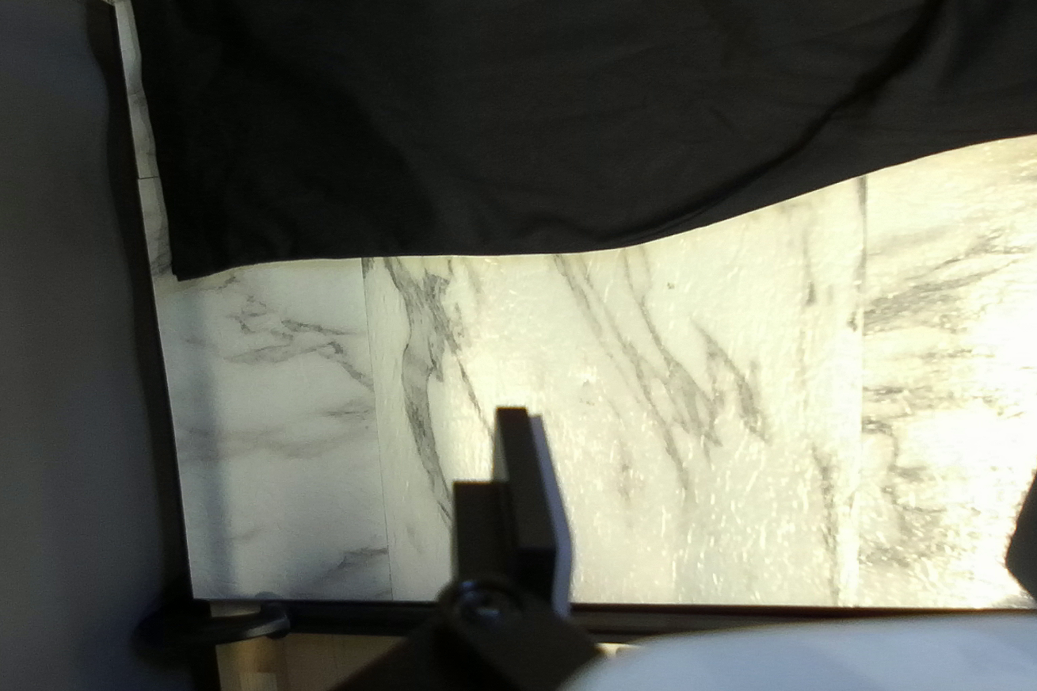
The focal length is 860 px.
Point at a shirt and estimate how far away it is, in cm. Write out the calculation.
Pixel: (608, 119)
Endpoints: (156, 138), (1004, 138)
Apparent size = 1004 - 156 = 848 px
Actual size ≈ 51.4 cm
Depth = focal length * actual size / apparent size = 860 * 51.4 / 848 = 52.1 cm
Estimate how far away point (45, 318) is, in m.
0.538
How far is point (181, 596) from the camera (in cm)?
65.6
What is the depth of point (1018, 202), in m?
0.477
